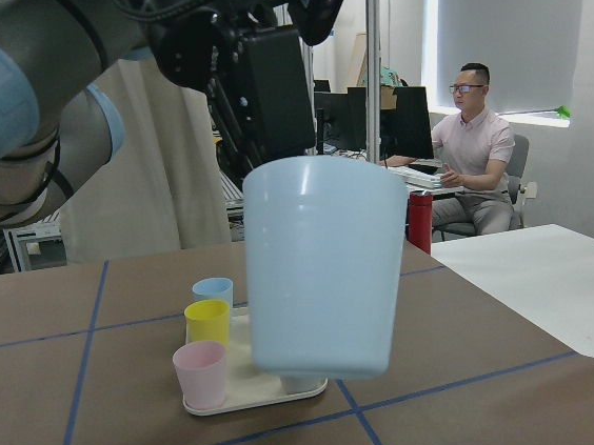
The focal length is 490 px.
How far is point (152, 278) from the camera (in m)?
1.19
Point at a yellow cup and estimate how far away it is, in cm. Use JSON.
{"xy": [206, 316], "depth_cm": 86.4}
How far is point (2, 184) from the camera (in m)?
0.43
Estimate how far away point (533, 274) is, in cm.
135.0
